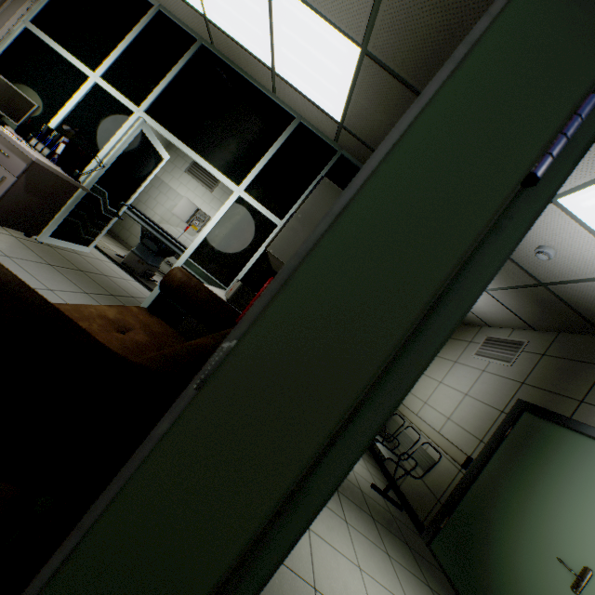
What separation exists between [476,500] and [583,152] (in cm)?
425

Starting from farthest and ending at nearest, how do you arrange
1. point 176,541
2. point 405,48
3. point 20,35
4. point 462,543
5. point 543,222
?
point 20,35
point 462,543
point 543,222
point 405,48
point 176,541

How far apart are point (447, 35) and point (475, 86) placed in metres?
2.16

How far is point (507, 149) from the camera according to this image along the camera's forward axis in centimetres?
48

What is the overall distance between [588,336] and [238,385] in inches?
196

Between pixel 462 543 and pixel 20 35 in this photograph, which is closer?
pixel 462 543

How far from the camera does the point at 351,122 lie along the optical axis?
3301 mm

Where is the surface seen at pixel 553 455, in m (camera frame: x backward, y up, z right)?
(-3.12, -1.65, 2.69)

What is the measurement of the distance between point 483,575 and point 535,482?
104 cm

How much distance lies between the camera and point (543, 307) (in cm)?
385

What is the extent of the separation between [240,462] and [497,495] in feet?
13.8

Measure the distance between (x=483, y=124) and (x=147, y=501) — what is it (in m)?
0.78

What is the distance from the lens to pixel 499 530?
3078mm

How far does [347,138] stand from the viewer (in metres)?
3.59

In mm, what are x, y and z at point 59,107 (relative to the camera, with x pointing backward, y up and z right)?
(-3740, 2390, -2998)

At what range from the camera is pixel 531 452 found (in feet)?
10.9

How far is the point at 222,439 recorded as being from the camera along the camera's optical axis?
44cm

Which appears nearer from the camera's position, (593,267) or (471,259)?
(471,259)

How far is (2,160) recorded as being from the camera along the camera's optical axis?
2938mm

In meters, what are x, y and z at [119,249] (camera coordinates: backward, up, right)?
(-6.51, 1.05, -3.89)

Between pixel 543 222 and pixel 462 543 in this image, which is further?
pixel 462 543

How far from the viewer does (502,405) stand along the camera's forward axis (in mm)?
4113

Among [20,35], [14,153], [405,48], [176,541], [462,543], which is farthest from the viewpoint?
[20,35]
